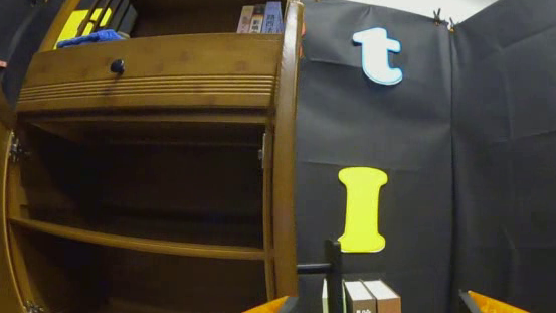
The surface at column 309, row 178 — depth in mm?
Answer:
1095 millimeters
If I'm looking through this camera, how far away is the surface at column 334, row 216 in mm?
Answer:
1072 millimeters
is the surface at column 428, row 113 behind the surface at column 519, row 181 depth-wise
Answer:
Yep
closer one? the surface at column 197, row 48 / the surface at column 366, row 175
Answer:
The surface at column 197, row 48
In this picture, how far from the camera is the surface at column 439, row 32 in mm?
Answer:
1246 millimeters
